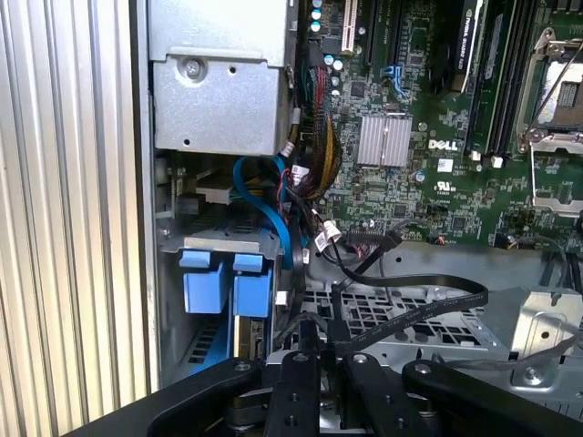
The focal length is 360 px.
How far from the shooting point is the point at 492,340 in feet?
0.970

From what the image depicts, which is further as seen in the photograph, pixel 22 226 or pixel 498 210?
pixel 22 226

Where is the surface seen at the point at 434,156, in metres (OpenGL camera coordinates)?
(0.129, 0.060, -0.325)

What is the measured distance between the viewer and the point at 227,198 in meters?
0.256

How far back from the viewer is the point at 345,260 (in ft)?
1.145

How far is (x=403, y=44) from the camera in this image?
30.1 cm

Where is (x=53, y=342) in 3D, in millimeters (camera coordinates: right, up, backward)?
(-269, -136, -401)

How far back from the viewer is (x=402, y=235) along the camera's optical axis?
34.6cm

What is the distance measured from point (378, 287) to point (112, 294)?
28.7cm

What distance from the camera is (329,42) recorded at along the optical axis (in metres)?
0.296

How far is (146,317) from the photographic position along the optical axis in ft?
0.682

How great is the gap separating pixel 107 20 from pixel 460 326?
1.379 feet

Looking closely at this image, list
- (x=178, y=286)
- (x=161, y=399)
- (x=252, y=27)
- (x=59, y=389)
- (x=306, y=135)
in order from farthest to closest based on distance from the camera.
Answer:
(x=59, y=389), (x=306, y=135), (x=178, y=286), (x=252, y=27), (x=161, y=399)

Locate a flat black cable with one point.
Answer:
(428,305)

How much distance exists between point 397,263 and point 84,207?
0.325 metres

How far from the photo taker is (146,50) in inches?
6.72

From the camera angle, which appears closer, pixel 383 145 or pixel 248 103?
pixel 248 103
